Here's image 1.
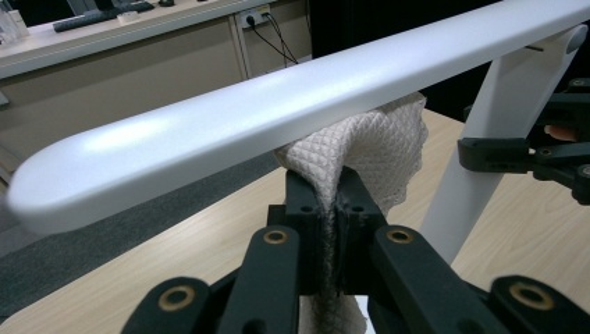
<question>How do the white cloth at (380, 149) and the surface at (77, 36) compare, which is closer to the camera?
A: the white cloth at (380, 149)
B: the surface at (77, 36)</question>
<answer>A</answer>
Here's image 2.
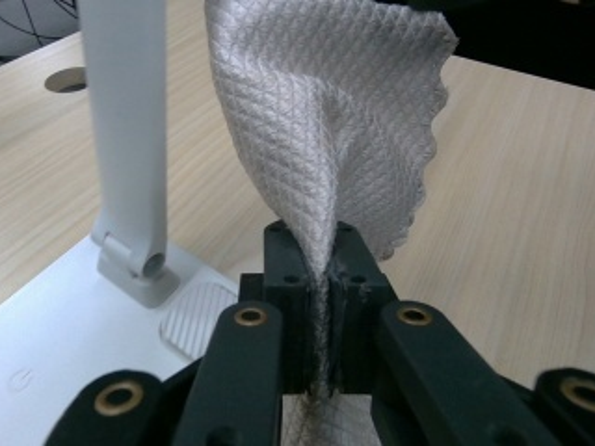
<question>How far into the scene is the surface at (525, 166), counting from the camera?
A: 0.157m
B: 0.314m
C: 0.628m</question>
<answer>B</answer>
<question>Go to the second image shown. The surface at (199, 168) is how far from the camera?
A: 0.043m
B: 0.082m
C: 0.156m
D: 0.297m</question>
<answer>D</answer>
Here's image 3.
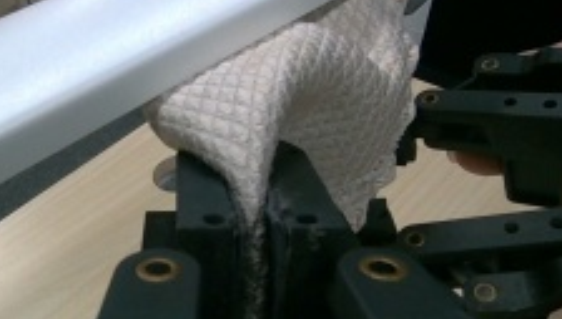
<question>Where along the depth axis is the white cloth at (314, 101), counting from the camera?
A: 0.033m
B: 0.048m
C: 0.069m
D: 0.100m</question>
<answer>D</answer>
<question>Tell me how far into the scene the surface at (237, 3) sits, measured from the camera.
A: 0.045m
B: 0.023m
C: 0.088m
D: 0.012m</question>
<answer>C</answer>
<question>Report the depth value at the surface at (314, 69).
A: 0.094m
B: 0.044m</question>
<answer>A</answer>
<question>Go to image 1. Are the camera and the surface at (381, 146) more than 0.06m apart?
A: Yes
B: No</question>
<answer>A</answer>
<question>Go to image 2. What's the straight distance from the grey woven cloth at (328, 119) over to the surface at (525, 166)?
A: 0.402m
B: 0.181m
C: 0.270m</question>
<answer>C</answer>
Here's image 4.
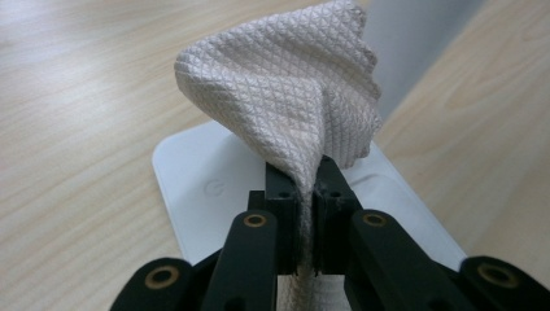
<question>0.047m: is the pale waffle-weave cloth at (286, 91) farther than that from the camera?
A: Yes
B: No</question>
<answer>A</answer>
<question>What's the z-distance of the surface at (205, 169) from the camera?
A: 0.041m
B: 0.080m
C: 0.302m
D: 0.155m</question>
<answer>D</answer>
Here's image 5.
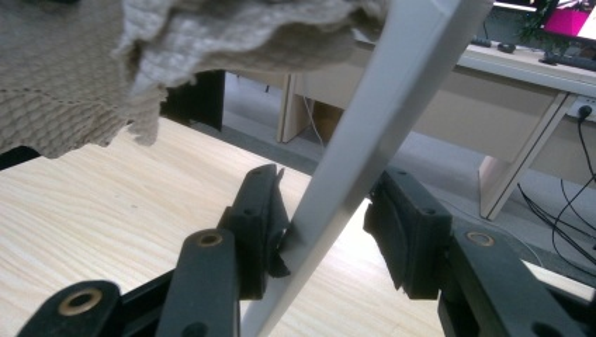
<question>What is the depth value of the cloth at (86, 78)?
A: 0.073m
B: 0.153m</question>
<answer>A</answer>
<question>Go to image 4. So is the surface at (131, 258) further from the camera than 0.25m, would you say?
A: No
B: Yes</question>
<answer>A</answer>
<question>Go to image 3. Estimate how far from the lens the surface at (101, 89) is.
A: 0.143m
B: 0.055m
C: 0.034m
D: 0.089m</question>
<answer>D</answer>
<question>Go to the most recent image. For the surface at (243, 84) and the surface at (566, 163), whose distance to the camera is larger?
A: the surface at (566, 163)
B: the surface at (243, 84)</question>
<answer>B</answer>
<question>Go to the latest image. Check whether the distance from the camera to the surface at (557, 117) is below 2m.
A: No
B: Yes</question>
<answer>B</answer>
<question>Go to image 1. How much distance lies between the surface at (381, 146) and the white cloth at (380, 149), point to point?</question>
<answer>0.002m</answer>
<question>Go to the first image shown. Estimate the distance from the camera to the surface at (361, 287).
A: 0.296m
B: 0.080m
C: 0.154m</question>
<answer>B</answer>
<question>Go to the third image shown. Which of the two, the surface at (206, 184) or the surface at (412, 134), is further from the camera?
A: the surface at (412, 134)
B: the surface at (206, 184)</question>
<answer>A</answer>
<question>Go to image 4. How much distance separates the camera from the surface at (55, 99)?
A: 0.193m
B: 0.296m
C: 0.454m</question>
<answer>A</answer>
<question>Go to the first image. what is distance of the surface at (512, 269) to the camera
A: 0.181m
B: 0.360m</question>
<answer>B</answer>
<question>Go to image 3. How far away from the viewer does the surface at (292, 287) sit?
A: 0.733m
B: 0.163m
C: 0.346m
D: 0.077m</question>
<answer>D</answer>
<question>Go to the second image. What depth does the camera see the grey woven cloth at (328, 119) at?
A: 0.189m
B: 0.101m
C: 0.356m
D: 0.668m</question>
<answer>B</answer>
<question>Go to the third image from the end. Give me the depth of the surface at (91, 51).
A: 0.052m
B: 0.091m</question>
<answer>B</answer>
